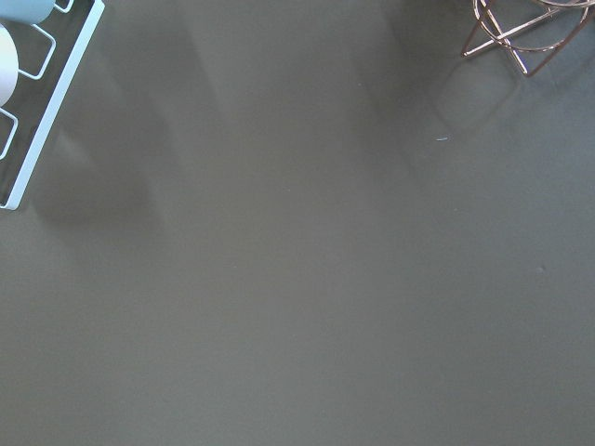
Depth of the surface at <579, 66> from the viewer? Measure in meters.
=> 0.384 m
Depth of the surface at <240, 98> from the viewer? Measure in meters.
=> 0.412 m
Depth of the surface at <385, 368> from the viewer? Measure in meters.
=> 0.377 m
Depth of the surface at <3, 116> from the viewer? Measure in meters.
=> 0.429 m
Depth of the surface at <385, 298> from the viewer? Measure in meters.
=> 0.383 m
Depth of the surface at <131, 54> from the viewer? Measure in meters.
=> 0.428 m
